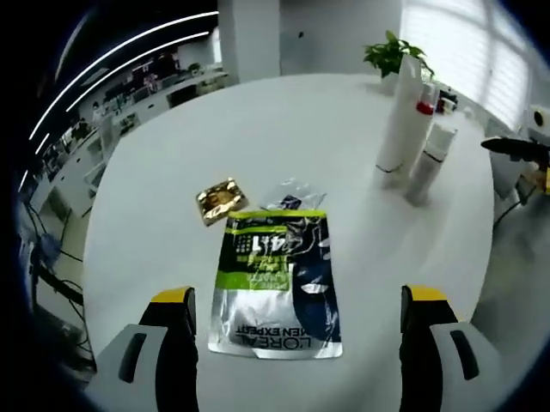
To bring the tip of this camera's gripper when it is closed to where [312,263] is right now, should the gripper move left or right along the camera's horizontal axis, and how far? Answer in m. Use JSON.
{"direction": "right", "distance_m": 0.021}

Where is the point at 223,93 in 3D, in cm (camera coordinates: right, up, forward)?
(-32.0, 54.4, 66.6)

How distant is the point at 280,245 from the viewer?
0.19 meters

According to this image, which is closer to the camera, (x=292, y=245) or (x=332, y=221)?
(x=292, y=245)

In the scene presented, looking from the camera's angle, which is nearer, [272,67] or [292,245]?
[292,245]

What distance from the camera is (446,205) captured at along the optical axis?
219 millimetres

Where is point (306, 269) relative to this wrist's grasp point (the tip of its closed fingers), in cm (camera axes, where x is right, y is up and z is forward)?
(1.5, -0.5, 4.5)

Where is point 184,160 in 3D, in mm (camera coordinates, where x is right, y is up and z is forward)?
(-217, 102, 306)

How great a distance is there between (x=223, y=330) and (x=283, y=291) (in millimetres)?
69

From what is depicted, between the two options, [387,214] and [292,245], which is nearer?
[292,245]

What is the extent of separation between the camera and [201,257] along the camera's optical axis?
18.1 centimetres

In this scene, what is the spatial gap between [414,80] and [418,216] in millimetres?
176

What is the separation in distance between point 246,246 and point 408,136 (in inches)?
9.35

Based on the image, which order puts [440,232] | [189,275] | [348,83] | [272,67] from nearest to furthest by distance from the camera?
[189,275]
[440,232]
[348,83]
[272,67]

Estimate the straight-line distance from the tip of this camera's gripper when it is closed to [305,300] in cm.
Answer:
4.1

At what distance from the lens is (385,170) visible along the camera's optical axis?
0.707 feet

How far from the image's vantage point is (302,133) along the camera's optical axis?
347 mm

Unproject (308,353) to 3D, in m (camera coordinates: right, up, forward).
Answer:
(0.013, -0.120, 0.120)

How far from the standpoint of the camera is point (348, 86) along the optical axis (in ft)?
2.36

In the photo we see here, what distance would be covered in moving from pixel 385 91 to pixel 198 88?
2918 mm

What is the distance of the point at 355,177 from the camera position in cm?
25.8

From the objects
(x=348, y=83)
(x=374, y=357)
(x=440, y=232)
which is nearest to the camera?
(x=374, y=357)

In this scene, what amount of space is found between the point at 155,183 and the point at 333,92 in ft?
2.24

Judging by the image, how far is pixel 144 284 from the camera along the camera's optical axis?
0.499 ft

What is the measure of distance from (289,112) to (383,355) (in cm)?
52.1

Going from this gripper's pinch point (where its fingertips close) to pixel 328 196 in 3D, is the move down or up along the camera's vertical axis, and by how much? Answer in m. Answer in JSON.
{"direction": "up", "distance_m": 0.070}

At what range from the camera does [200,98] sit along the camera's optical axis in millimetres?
682
